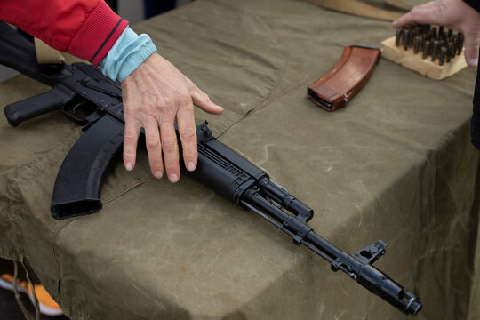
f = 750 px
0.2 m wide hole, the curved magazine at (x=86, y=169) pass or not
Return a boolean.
True
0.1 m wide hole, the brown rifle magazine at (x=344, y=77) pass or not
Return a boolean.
True
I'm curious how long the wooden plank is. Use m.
0.16 m.
